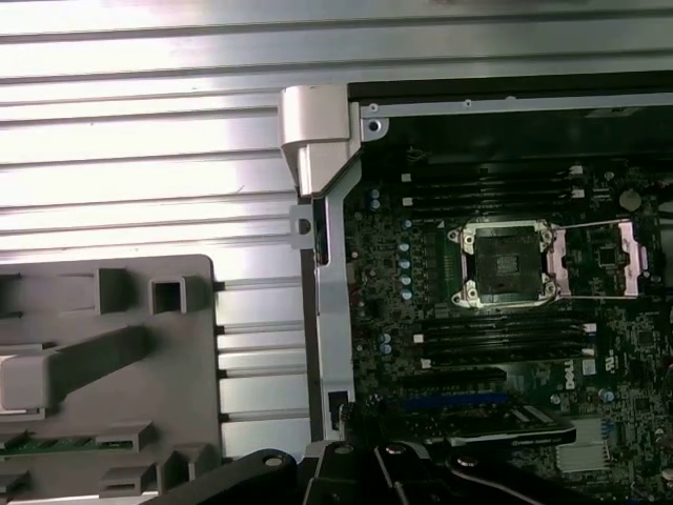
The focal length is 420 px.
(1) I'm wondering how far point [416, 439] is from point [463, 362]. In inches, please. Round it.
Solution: About 4 inches
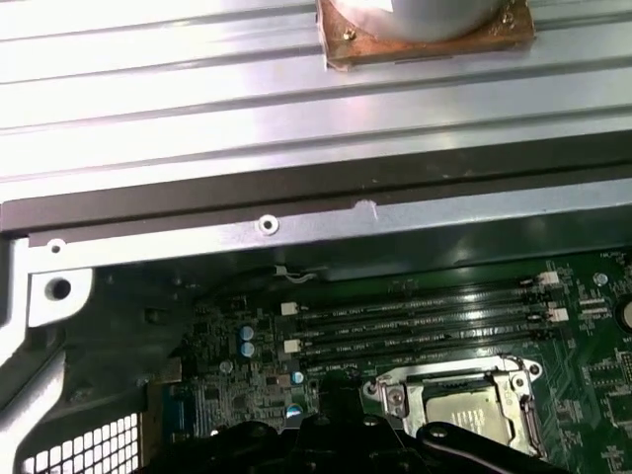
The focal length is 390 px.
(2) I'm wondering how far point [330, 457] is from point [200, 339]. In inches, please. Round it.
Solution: About 6 inches
